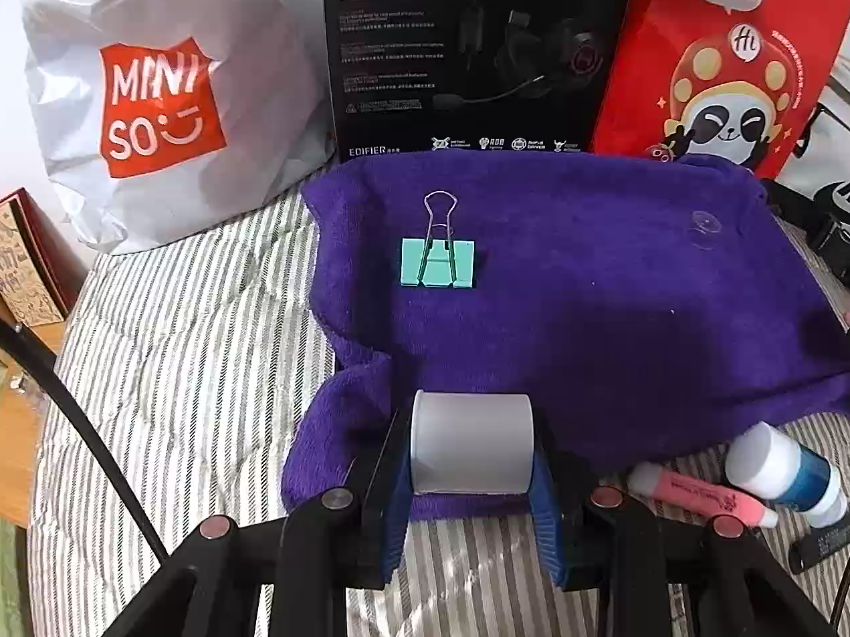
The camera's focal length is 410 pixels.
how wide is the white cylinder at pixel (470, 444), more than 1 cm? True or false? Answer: True.
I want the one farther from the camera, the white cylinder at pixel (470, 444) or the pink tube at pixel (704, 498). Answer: The pink tube.
